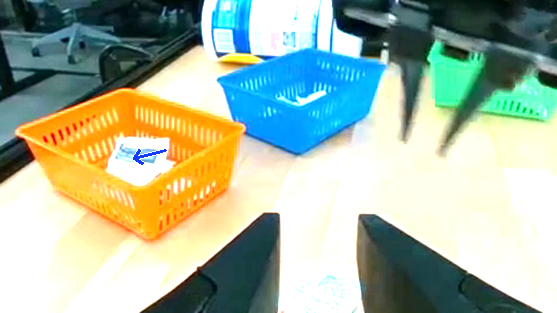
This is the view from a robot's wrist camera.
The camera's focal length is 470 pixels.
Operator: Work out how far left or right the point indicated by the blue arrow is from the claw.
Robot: 13.1 centimeters left.
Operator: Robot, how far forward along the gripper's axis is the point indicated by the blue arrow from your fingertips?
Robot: Approximately 26.4 centimeters.
